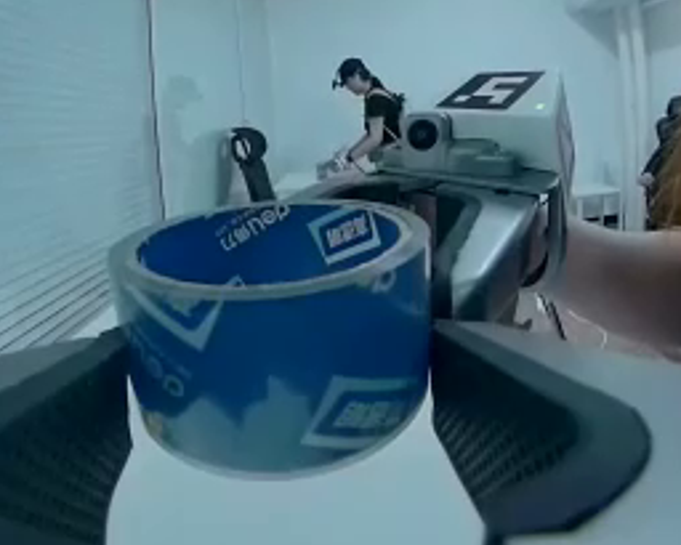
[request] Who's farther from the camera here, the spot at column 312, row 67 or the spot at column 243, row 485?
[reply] spot at column 312, row 67
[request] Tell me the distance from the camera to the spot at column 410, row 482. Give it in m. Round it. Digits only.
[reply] 0.42
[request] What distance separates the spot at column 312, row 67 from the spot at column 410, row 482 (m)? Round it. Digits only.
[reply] 3.04
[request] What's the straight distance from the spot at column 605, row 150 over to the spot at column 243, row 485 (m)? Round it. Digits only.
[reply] 3.87
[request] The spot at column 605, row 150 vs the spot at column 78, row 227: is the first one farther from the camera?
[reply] yes
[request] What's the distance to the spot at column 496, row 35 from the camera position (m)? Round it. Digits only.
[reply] 2.86
